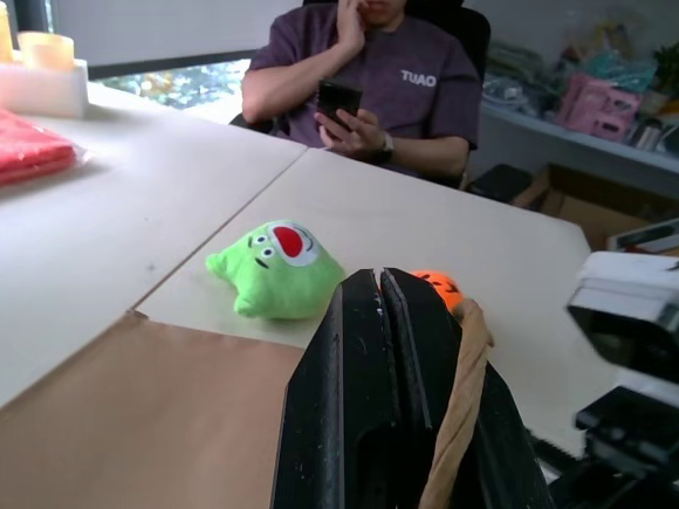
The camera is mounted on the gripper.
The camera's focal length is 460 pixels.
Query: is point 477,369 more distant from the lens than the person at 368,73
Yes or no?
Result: no
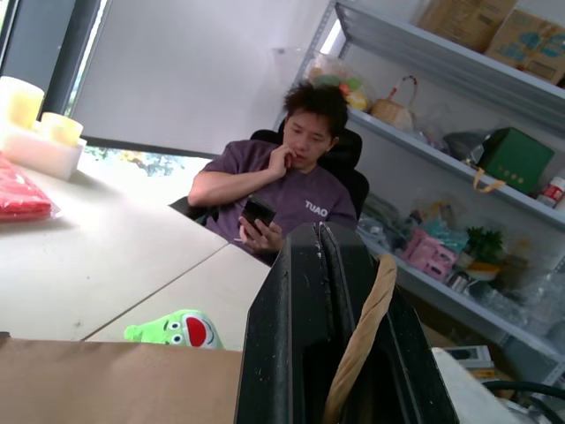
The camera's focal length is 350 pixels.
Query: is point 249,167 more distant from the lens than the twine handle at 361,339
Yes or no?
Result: yes
